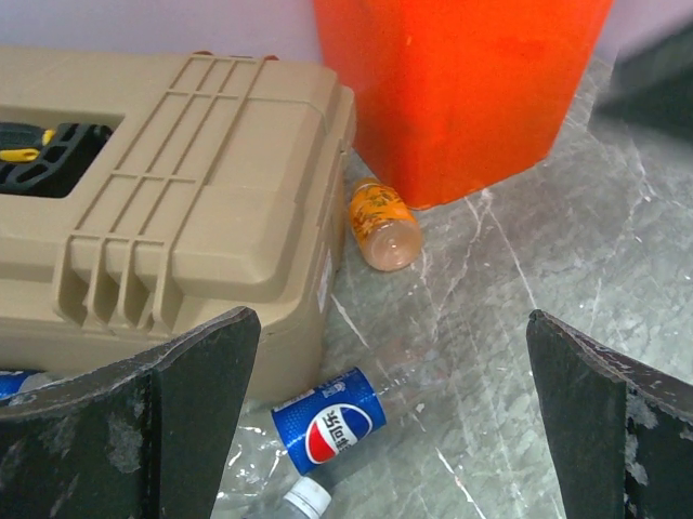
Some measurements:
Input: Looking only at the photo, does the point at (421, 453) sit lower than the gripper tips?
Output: Yep.
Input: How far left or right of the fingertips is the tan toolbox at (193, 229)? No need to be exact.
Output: Left by 4 inches.
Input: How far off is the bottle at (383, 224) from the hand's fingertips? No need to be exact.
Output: 12 inches.
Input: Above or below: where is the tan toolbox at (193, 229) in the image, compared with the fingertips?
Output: Above.
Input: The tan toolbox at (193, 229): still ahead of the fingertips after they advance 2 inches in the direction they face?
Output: Yep.
